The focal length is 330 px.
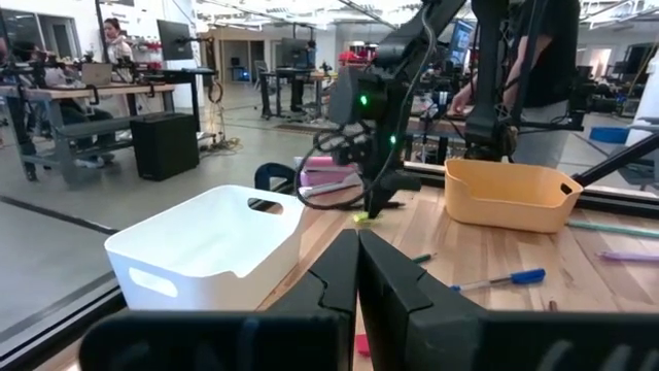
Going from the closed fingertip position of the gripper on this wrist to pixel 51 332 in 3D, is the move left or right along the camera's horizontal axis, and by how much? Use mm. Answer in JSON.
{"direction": "left", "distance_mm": 257}

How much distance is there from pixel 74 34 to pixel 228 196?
14.122ft

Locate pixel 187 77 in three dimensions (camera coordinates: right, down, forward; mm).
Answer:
(-1589, -1220, 3667)

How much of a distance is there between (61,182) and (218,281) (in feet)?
12.261

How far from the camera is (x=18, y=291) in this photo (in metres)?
1.716

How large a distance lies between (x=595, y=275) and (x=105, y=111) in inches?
157.04

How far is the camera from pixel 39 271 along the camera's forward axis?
6.139ft

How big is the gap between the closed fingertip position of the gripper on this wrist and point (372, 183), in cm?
41.4

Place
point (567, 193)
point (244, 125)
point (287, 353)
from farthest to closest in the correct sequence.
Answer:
1. point (244, 125)
2. point (567, 193)
3. point (287, 353)

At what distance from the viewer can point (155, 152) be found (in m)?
3.095

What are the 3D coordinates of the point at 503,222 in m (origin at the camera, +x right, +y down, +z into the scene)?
(0.285, 0.056, 0.552)

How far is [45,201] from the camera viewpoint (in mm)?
2710

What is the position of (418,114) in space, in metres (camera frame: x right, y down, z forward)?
(0.470, -0.397, 1.806)

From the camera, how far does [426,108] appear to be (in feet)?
5.976

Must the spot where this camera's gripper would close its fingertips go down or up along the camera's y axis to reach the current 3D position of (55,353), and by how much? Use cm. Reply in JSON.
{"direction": "down", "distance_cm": 12.3}

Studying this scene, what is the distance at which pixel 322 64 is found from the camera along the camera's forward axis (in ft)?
15.957

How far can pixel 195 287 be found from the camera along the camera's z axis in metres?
0.273

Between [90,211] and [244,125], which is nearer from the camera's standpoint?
[90,211]

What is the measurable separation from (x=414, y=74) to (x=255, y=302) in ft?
1.167

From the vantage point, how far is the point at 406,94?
465 mm

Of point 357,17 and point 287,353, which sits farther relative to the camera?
point 357,17

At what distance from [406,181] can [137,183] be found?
3.247 m

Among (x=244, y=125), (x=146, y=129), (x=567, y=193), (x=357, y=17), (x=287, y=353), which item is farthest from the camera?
(x=244, y=125)

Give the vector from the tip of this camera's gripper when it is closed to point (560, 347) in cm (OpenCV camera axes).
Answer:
(1.5, -0.2, -7.4)

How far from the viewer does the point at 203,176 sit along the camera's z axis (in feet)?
11.041

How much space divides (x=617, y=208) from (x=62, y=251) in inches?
105.55

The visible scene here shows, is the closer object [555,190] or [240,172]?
[555,190]
